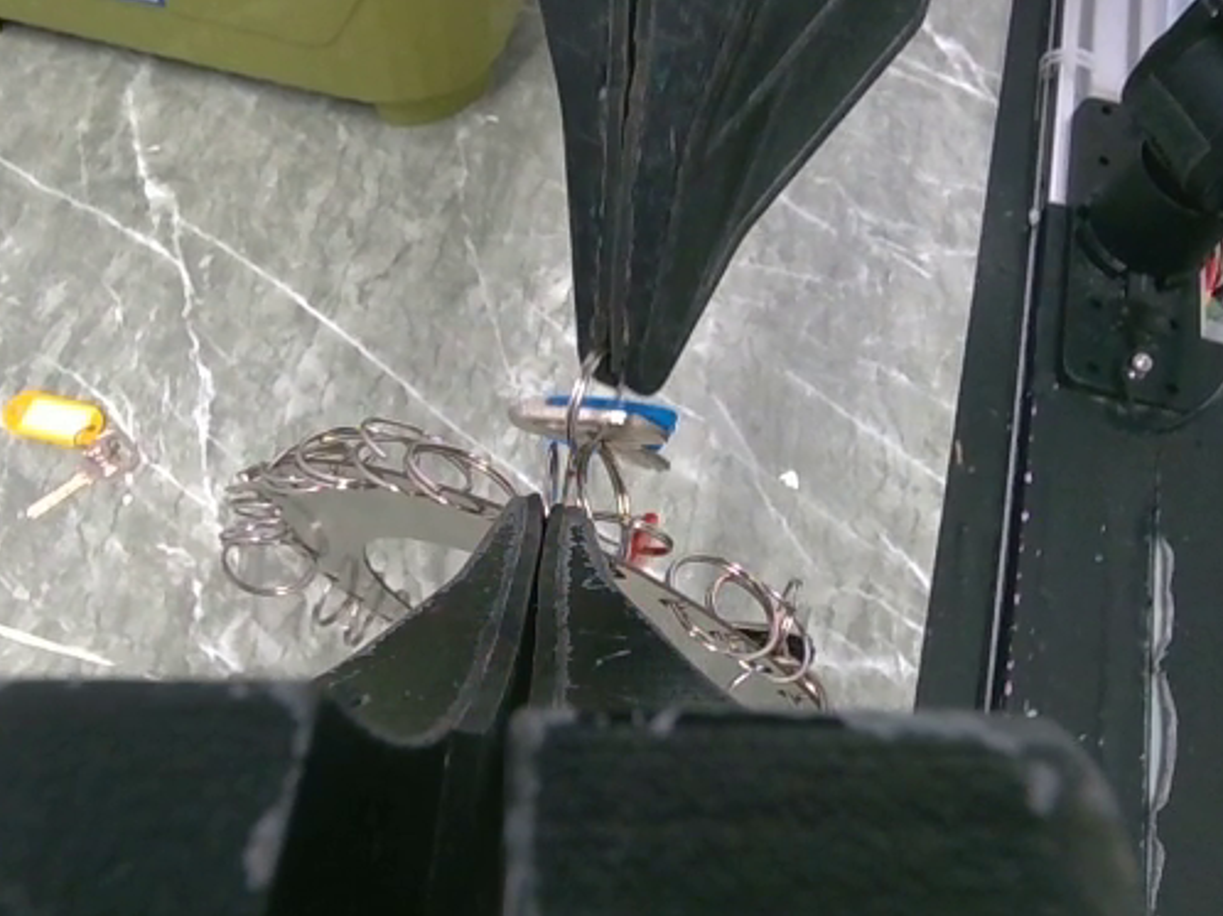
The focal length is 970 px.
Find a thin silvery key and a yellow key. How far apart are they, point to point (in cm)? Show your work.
Thin silvery key: at (109, 455), depth ≈ 44.4 cm
Yellow key: at (38, 416), depth ≈ 44.8 cm
Difference in the image plane ≈ 4.0 cm
Depth difference = 44.8 − 44.4 = 0.4 cm
Total distance = √(difference in the image plane² + depth difference²) = √(4.0² + 0.4²) = 4.0 cm
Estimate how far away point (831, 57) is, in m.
0.147
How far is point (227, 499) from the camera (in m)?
0.437
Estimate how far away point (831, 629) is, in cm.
42.4
